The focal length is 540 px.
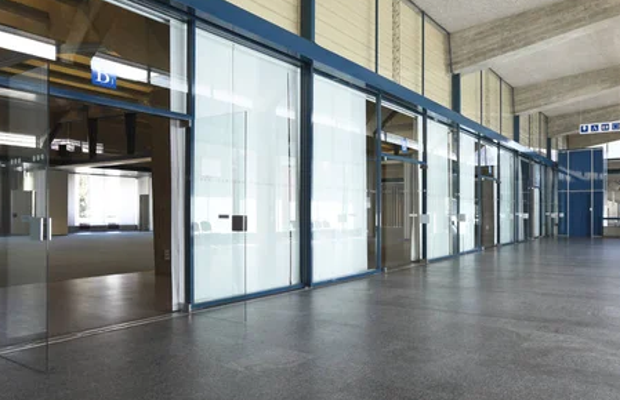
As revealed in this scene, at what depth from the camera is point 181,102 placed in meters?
6.71

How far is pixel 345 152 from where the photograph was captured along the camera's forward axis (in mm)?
9994

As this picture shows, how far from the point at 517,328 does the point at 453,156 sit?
987cm

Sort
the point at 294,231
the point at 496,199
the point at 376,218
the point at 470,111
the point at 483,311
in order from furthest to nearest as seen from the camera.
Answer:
the point at 496,199
the point at 470,111
the point at 376,218
the point at 294,231
the point at 483,311

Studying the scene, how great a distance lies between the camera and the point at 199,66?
22.7 feet

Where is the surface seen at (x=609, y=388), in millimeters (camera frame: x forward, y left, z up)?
(3655, -2080, -1308)

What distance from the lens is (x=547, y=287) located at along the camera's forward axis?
28.8 feet

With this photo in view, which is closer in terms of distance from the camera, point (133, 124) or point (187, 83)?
point (187, 83)

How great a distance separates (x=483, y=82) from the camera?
17720 mm

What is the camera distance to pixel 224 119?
276 inches

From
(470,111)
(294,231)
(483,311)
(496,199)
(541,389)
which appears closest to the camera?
(541,389)

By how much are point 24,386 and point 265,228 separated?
456cm

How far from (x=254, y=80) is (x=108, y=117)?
1455 centimetres

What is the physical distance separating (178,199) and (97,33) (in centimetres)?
212

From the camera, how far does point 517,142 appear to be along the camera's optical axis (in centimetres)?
2072

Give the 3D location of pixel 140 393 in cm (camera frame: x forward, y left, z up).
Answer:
(363, 114, -130)

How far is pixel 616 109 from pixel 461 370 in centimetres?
2552

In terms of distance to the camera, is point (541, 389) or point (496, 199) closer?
point (541, 389)

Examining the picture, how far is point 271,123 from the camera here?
8.22 metres

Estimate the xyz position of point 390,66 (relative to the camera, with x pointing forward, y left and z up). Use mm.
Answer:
(11520, -1709, 2835)

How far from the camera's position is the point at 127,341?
17.0ft

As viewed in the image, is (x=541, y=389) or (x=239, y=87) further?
(x=239, y=87)

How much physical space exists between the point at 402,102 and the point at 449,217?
417 centimetres
